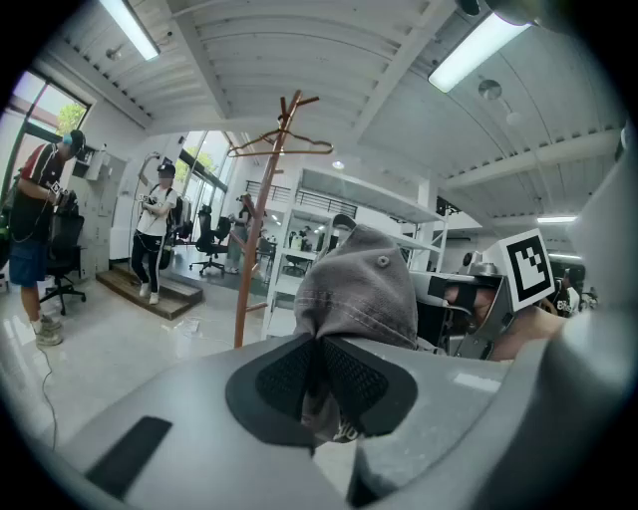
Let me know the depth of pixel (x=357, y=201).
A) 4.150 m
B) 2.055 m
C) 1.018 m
B)
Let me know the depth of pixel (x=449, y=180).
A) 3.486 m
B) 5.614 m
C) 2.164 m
C)
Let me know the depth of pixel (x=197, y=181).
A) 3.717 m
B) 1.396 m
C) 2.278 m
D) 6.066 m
A)
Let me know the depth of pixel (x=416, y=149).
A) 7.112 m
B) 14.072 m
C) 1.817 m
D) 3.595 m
C)
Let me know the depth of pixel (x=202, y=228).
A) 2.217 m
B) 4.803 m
A)
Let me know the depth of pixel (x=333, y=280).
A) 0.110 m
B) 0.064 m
A)
